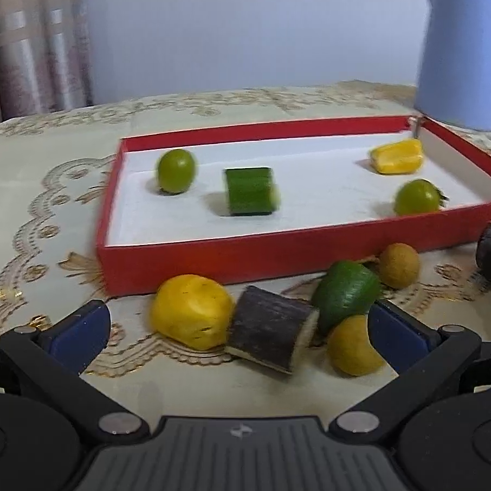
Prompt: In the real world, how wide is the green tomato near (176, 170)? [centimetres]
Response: 3.3

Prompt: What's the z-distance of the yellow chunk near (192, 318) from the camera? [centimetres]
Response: 18.5

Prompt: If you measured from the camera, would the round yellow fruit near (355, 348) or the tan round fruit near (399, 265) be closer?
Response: round yellow fruit

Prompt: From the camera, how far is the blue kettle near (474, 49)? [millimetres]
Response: 459

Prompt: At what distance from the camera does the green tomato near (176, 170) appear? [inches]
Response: 12.4

